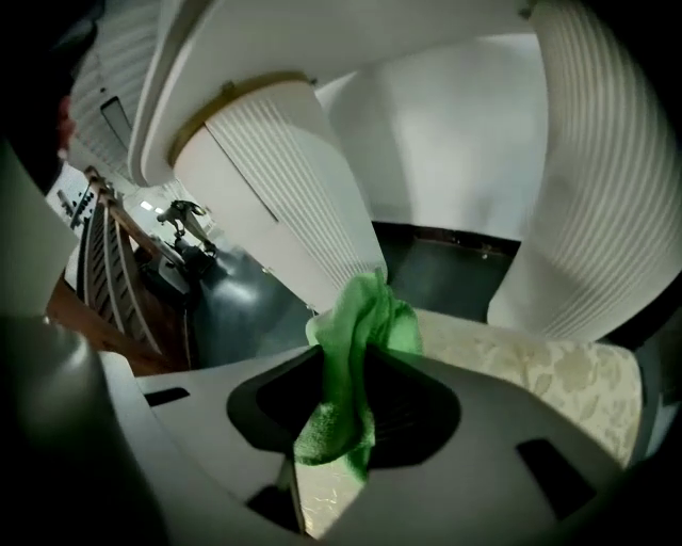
How much farther than pixel x=291, y=160 is pixel x=245, y=336 from the camera?
(A) 0.378 meters
(B) 0.226 meters
(C) 0.631 meters
Answer:
(C)
Guess how far pixel x=319, y=209 is from the lens.
(A) 0.550 meters
(B) 0.308 meters
Answer:
(B)
Let me check the distance from pixel x=319, y=209 to pixel x=335, y=253.
(A) 0.114 meters
(B) 0.195 meters
(C) 0.335 meters
Answer:
(A)
